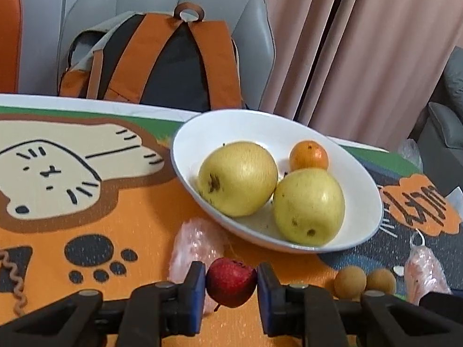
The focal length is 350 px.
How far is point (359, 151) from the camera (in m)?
0.491
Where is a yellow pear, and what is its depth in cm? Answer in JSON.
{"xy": [237, 178], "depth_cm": 25.7}
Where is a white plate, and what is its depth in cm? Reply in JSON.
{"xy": [203, 133], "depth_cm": 34.9}
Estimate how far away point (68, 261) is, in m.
0.226
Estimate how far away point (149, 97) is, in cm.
60.2
